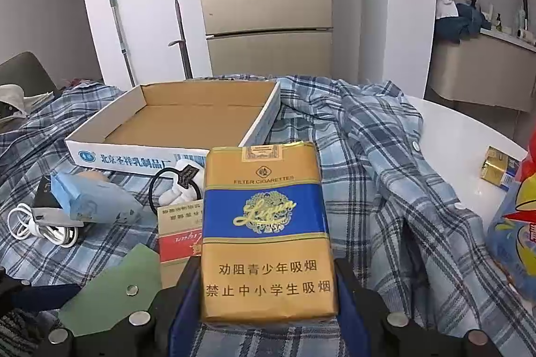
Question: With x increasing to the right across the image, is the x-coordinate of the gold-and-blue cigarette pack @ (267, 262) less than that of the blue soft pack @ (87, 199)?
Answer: No.

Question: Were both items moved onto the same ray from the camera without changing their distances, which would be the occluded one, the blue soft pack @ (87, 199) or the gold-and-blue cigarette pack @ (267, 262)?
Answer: The blue soft pack.

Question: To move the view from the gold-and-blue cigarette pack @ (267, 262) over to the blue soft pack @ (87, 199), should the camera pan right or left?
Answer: Left.

